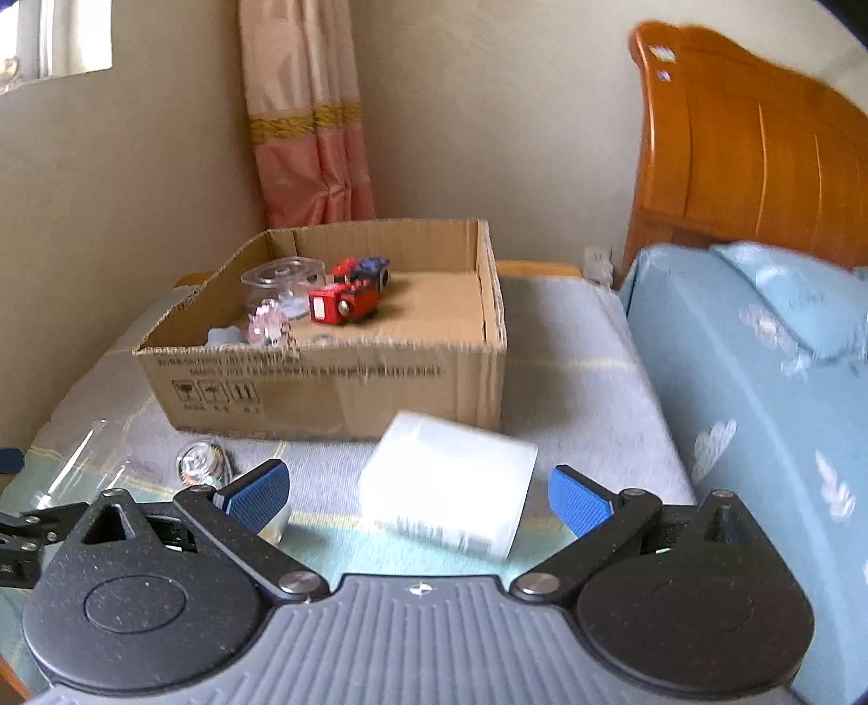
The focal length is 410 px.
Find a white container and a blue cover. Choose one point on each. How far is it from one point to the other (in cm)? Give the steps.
White container: at (438, 480), depth ≈ 20.0 cm
Blue cover: at (764, 424), depth ≈ 40.3 cm
Gap in the image plane ≈ 46.5 cm
Depth gap = 40.3 − 20.0 = 20.3 cm
Distance = √(gap in the image plane² + depth gap²) = √(46.5² + 20.3²) = 50.7 cm
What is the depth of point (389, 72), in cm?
85.1
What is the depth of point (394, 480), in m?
0.201
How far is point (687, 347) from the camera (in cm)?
63.7
